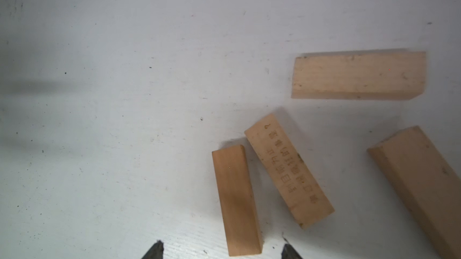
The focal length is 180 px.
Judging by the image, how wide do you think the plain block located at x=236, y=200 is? Roughly 2.5 cm.
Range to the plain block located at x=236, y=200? Roughly 13.4 cm.
